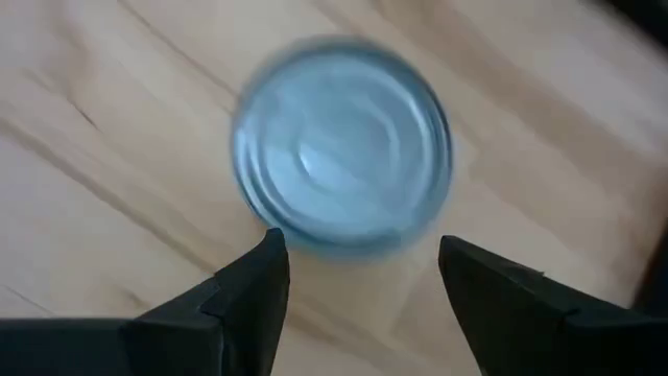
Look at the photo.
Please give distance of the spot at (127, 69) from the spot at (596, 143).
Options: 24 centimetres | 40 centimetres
24 centimetres
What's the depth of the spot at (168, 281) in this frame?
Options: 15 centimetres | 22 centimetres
15 centimetres
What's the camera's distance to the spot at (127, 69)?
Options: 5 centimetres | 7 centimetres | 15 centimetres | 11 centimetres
15 centimetres
